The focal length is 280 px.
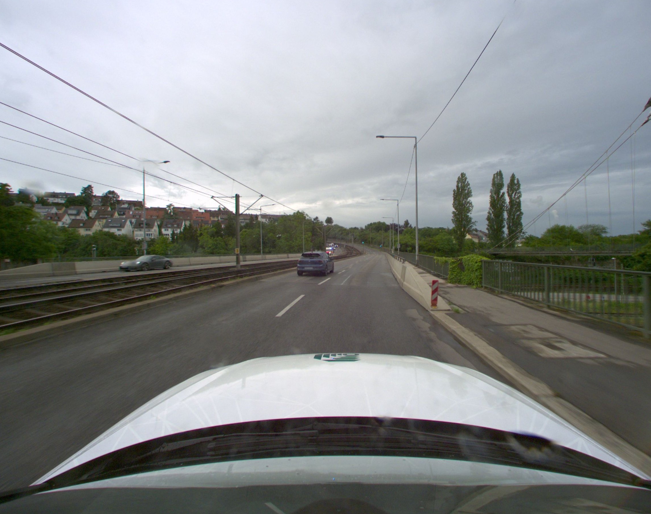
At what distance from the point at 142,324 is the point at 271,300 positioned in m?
3.36

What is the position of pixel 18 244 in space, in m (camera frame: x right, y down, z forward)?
(-21.47, -0.90, 20.08)

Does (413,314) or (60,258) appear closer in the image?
(413,314)

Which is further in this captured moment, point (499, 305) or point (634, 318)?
point (499, 305)

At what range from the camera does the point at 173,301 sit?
315 inches

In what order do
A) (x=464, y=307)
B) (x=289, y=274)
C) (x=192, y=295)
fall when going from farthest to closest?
(x=289, y=274) > (x=192, y=295) > (x=464, y=307)

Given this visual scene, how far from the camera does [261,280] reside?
14.1m

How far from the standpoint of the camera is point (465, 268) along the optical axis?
37.3ft

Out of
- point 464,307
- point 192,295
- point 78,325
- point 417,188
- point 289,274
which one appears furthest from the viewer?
point 417,188

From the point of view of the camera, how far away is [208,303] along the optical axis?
7846 mm

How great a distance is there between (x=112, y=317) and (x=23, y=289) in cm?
809

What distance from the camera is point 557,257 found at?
7733 cm

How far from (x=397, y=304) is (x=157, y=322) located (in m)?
5.73

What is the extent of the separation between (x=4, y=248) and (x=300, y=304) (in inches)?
1075

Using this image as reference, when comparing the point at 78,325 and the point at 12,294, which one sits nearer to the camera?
the point at 78,325

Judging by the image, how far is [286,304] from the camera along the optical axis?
303 inches

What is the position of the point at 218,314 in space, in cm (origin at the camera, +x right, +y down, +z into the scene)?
(-246, 130, 652)

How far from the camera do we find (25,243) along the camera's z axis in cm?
2209

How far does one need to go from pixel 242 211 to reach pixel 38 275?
13.5m

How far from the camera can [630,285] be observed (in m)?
4.28

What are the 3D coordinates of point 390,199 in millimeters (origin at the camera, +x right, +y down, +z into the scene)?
(12112, -10638, 50798)

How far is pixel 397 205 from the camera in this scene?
50508 mm

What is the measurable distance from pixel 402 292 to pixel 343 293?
7.05ft
